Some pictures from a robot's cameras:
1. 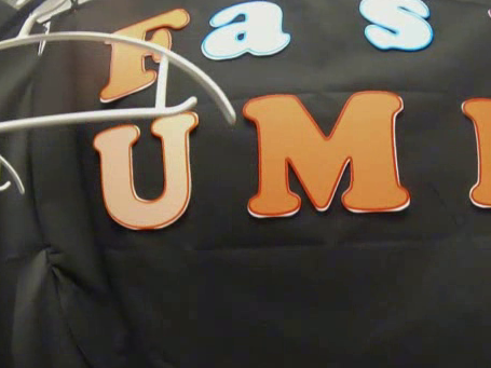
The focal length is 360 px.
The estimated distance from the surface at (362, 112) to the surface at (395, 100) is three inches.
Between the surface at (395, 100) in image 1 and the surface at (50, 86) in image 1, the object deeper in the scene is the surface at (50, 86) in image 1.
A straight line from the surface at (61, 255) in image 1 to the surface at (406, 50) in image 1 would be forty-four inches long.
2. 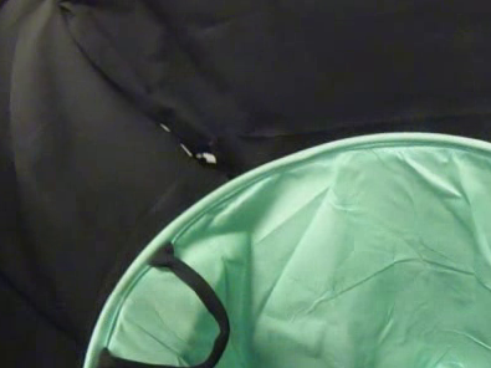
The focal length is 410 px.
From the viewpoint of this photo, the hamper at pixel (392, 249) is sixteen inches away.
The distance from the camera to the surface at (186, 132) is thirty-eight inches.
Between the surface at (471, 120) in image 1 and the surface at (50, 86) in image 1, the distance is fifty-one inches.
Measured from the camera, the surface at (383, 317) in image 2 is eighteen inches away.
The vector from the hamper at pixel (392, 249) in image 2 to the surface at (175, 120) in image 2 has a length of twenty-eight inches.
